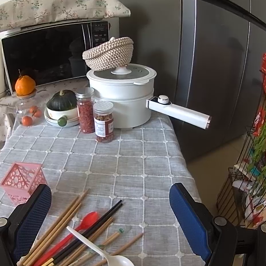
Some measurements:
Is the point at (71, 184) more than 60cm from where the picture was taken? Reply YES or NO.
NO
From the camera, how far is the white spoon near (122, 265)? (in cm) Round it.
24cm
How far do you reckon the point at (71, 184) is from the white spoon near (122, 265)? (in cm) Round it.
23cm
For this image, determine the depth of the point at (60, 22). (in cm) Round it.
55cm
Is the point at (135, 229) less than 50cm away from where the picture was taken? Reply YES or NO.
YES
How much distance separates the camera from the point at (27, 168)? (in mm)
324mm
